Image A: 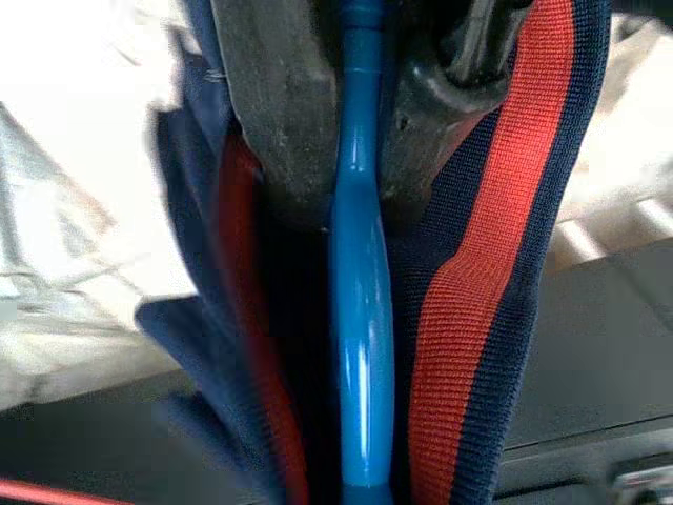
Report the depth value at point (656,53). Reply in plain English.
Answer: I'd estimate 0.802 m.
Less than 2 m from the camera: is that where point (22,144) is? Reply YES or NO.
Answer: YES.
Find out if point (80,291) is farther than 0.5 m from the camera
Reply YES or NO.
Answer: YES.
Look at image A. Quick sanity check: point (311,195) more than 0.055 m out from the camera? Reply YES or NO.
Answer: YES.
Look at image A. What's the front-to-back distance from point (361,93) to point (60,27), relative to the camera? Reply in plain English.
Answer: by 0.621 m
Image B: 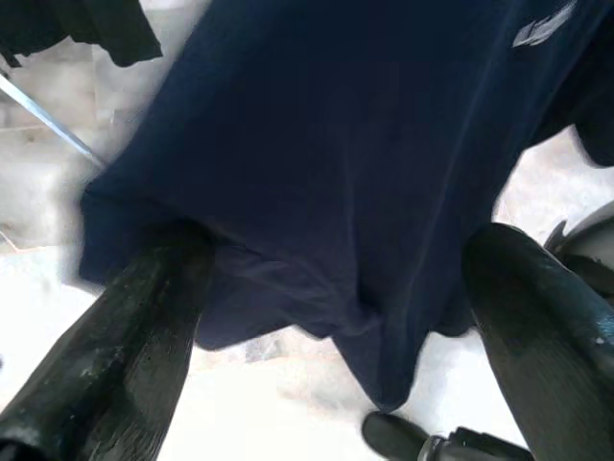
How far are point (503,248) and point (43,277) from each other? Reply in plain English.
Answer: That's roughly 0.946 m.
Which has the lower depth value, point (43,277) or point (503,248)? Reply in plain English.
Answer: Looks like point (503,248).
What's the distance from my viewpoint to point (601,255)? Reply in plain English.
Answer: Roughly 0.367 m from the viewpoint.
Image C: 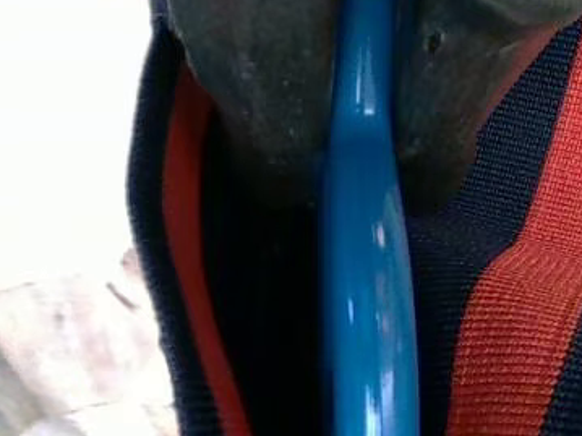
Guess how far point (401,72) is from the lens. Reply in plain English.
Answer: It's about 0.068 m away.
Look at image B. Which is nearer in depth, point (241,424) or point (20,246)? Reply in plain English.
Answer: Pretty sure it's point (241,424).
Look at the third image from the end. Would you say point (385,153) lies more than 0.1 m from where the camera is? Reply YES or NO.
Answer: NO.
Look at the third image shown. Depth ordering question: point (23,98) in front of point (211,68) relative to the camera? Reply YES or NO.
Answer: NO.
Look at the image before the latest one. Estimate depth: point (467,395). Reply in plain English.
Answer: Roughly 0.685 m.
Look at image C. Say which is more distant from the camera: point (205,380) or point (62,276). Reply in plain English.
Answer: Point (62,276).
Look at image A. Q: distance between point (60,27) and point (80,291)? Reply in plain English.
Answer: Around 0.622 m, point to point.
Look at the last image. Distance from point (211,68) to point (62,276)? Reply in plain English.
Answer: Looks like 1.063 m.
